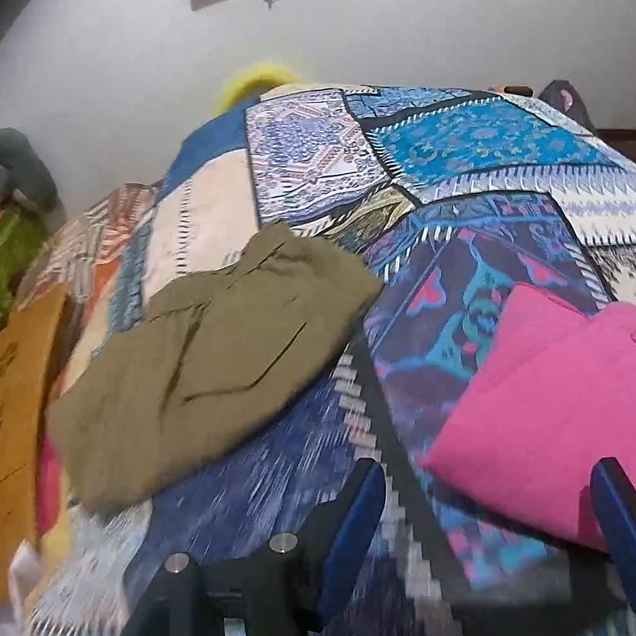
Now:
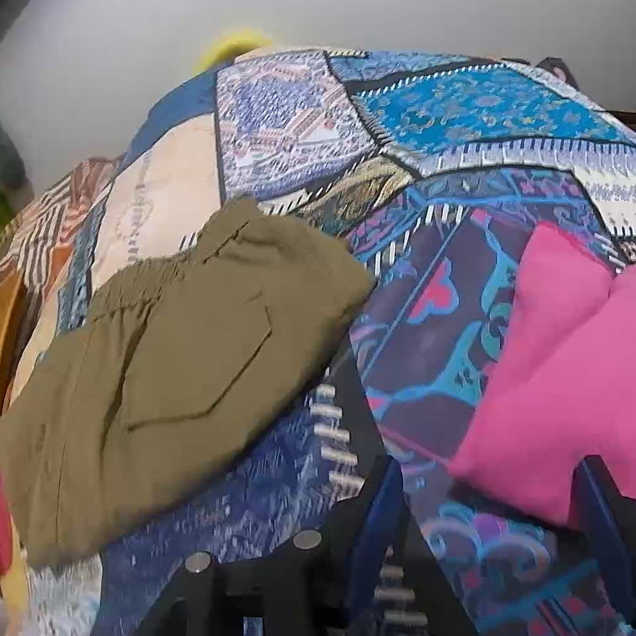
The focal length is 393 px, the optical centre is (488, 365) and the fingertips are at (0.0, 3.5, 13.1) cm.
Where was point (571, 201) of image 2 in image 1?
[546, 218]
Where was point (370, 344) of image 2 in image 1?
[378, 328]
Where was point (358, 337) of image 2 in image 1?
[369, 323]
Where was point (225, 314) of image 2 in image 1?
[267, 313]
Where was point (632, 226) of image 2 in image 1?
[602, 236]
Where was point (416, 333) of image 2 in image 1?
[413, 321]
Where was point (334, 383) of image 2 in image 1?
[352, 353]
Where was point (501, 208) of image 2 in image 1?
[483, 227]
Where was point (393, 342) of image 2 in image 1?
[396, 327]
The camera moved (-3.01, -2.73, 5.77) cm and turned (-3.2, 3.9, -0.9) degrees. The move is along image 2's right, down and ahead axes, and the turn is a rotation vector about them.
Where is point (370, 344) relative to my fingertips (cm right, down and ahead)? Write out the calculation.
Match in image 1: (378, 328)
Lens distortion: small
With the camera's turn undone = (378, 328) rotated by (3.2, -3.9, 0.9) degrees = (348, 303)
Parallax in y = 303 - 344 = -41 px
Pixels from centre = 303 - 365 = -62 px
Depth = (focal length * move down - pixels from centre * move ahead) / parallax = (393 * (-2.73) - (-62) * 5.77) / (-41) = (-1072.89 - (-357.74)) / (-41) = -715.15 / (-41) = 17.4 cm
Right of the camera ~ -5.4 cm
Down from the camera ~ -1.0 cm
Offset = (right, down, depth) - fingertips = (-5.4, -1.0, 17.4) - (0.0, 3.5, 13.1) = (-5.4, -4.5, 4.3) cm
Between the fingers? no
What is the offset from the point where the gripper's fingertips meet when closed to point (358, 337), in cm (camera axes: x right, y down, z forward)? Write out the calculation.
Match in image 1: (369, 323)
Lens distortion: small
With the camera's turn undone = (369, 323) rotated by (3.2, -3.9, 0.9) degrees = (339, 297)
Parallax in y = 297 - 337 = -40 px
Pixels from centre = 297 - 365 = -68 px
Depth = (focal length * move down - pixels from centre * move ahead) / parallax = (393 * (-2.73) - (-68) * 5.77) / (-40) = (-1072.89 - (-392.36)) / (-40) = -680.53 / (-40) = 17.0 cm
Right of the camera ~ -5.8 cm
Down from the camera ~ -1.3 cm
Offset = (right, down, depth) - fingertips = (-5.8, -1.3, 17.0) - (0.0, 3.5, 13.1) = (-5.8, -4.8, 3.9) cm
Between the fingers? no
